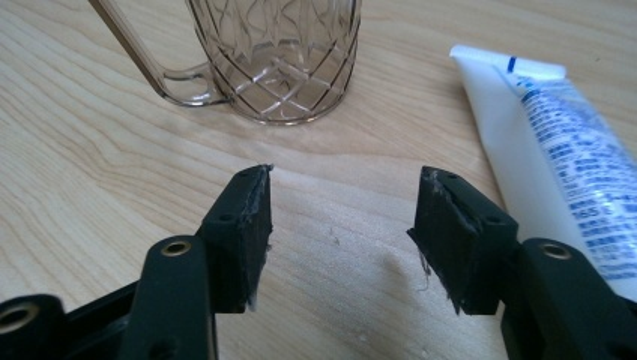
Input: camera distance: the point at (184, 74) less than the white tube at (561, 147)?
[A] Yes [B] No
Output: [B]
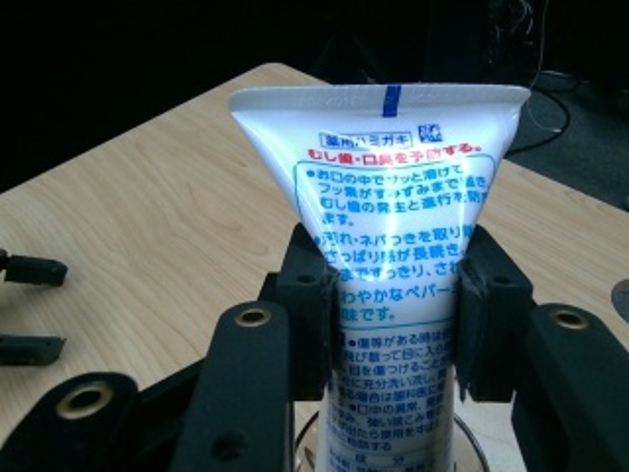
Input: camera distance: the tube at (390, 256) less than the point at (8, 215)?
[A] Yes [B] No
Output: [A]
